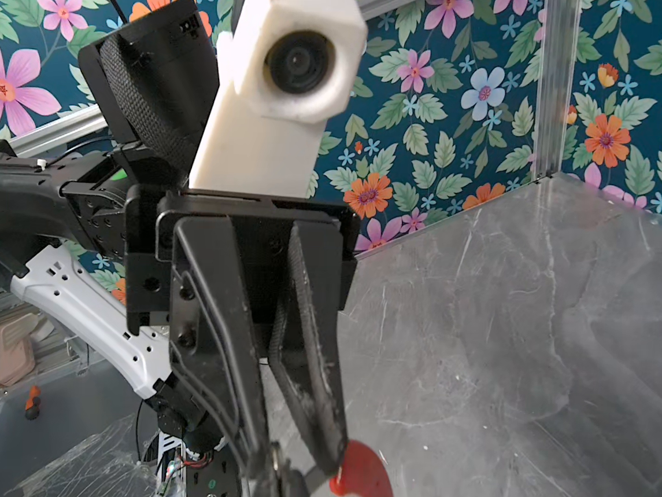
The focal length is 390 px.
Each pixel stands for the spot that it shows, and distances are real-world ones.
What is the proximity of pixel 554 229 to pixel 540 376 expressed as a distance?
0.997 feet

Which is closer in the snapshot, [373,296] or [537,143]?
[373,296]

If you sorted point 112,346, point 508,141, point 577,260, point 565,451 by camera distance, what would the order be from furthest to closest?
point 508,141 → point 577,260 → point 565,451 → point 112,346

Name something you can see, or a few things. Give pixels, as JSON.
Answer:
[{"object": "keyring", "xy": [362, 488]}]

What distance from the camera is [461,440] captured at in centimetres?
48.0

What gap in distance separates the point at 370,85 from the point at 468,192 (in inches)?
12.87

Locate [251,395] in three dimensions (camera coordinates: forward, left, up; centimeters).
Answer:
(10.8, 2.3, -4.0)

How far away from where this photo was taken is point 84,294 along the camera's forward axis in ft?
1.315

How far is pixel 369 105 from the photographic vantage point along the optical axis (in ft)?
2.430

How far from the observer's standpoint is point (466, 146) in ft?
2.777

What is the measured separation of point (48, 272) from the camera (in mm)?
386

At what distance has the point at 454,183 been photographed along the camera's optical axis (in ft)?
2.889

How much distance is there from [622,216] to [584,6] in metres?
0.335

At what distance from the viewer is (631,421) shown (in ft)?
1.526

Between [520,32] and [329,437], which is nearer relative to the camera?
[329,437]

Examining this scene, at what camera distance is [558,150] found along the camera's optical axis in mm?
878

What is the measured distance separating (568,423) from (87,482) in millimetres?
635

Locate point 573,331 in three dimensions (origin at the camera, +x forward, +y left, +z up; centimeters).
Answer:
(56.8, -31.7, -10.6)
